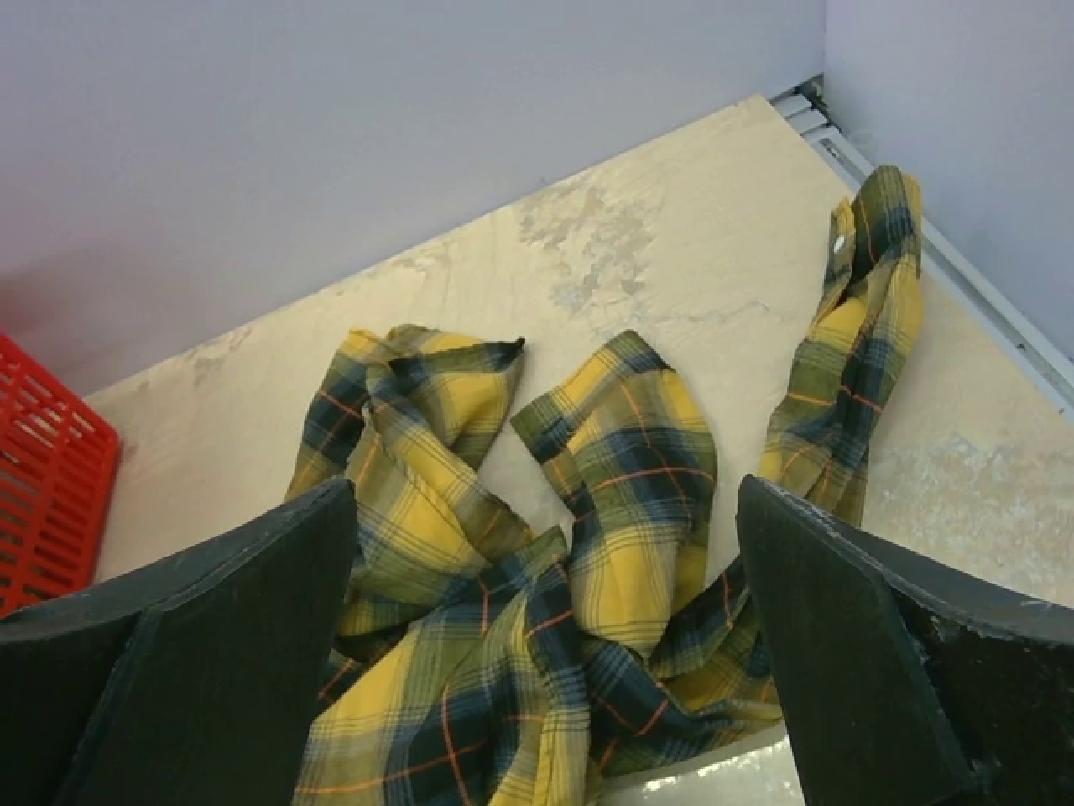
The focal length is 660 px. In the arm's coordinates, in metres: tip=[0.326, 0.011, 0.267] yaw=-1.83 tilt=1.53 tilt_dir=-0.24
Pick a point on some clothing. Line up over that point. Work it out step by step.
Clothing: at (512, 667)
Where the gripper would land: (702, 713)
Error right in the picture ≈ -0.075 m
Error up in the picture ≈ 0.013 m
Picture right, in the arm's axes = (cos(yaw), sin(yaw)) = (cos(-1.83), sin(-1.83)) = (-0.256, -0.967)
Picture up, in the arm's axes = (-sin(yaw), cos(yaw)) = (0.967, -0.256)
Move = error right × picture right + error up × picture up = -0.075 × (-0.256, -0.967) + 0.013 × (0.967, -0.256) = (0.032, 0.069) m
Target = tip + move = (0.326, 0.011) + (0.032, 0.069) = (0.358, 0.080) m
Distance to move = √(0.032² + 0.069²) = 0.076 m
Already lined up (within 0.02 m)? 0.076 ≥ 0.02, so no
